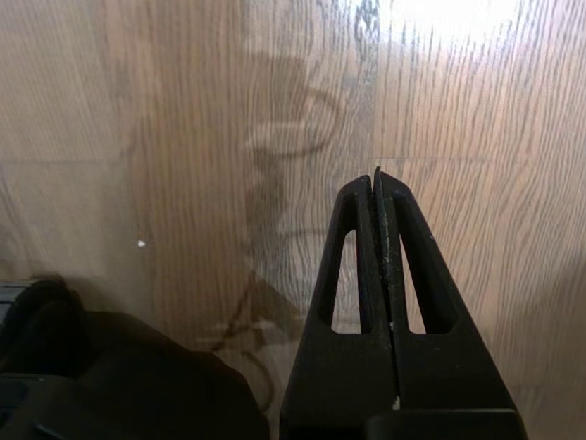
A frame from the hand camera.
> What's the depth to the point at (415, 66)? A rough figure will do. Write numbers in words.
forty-one centimetres
> What's the camera's distance to the point at (353, 92)? A rough figure will do. Write numbers in words.
forty-two centimetres
> I need to know which of the point at (389, 10) and the point at (16, 346) is farther from the camera.
the point at (16, 346)
> Is the camera more than 20 centimetres away from the point at (234, 91)?
yes
> The point at (504, 200) is how far from the camera? A rough figure will do. Write numbers in words.
forty-six centimetres
> Distance of the point at (12, 28) from the lens? A rough figure will do. Write numbers in words.
forty-two centimetres
